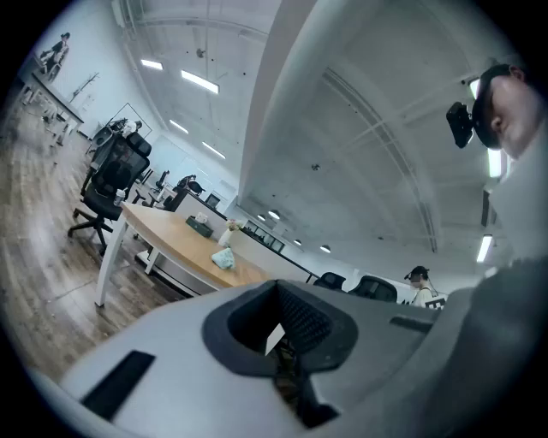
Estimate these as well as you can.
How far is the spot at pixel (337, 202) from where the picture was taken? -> around 401 cm
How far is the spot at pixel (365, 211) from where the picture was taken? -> around 355 cm
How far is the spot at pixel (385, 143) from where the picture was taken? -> around 161 cm
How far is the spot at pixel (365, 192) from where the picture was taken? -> around 304 cm
